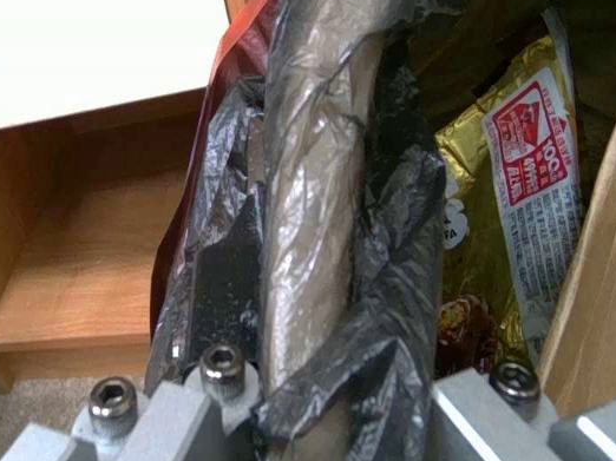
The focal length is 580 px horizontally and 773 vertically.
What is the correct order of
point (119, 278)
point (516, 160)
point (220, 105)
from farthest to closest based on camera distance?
1. point (119, 278)
2. point (516, 160)
3. point (220, 105)

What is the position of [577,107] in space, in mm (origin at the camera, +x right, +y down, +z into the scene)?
(88, -31, 205)

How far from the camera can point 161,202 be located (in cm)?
66.4

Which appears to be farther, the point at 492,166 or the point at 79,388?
the point at 79,388

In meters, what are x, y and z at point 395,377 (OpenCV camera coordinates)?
(0.014, 0.018, 0.102)

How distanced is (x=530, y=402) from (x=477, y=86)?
128 mm

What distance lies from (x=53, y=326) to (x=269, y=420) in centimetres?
55.7

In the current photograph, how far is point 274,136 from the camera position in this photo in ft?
0.367

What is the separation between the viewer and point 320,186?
107 mm

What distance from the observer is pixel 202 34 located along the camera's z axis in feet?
1.277

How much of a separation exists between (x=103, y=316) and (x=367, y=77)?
1.739 ft

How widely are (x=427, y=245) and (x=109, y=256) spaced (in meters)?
0.566

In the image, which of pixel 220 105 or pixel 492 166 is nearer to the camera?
pixel 220 105

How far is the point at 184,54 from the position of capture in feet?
1.315

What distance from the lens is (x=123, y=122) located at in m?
0.764

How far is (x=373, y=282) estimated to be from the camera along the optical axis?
0.114 meters

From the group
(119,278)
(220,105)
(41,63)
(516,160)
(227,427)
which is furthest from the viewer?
(119,278)

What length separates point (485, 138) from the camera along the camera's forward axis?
211 mm

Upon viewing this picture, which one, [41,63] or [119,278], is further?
[119,278]

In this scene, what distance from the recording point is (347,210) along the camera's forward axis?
108mm

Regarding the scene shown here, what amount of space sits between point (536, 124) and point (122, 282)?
1.608ft

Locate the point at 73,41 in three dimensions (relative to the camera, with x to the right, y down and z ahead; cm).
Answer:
(-16.5, -10.0, 39.0)

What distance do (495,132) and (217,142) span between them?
0.113 meters
